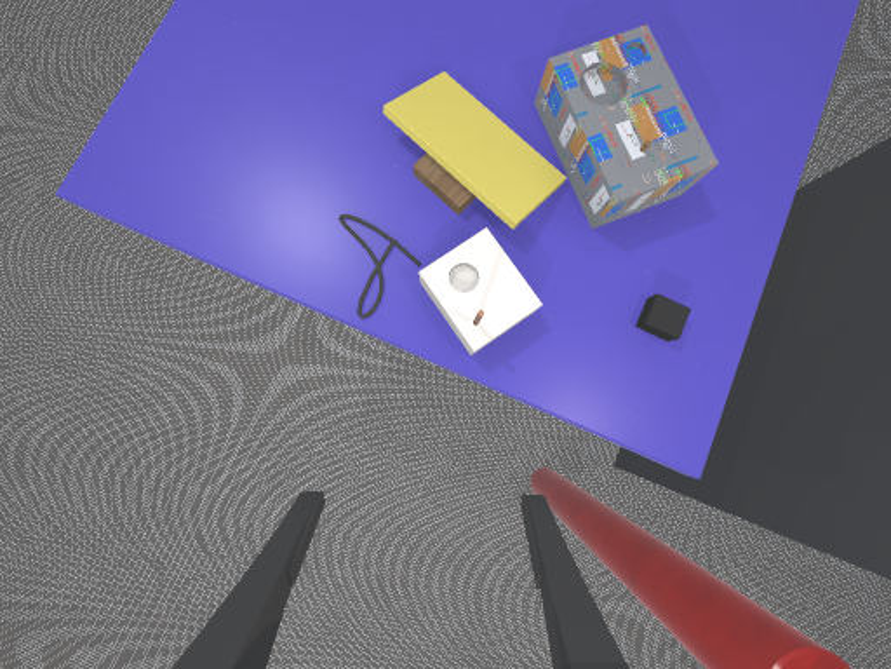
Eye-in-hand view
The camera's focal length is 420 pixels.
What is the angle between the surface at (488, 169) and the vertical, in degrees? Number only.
71

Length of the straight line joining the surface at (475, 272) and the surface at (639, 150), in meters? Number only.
0.182

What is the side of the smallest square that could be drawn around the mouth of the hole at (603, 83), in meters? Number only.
0.045

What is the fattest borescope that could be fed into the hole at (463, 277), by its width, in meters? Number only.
0.028

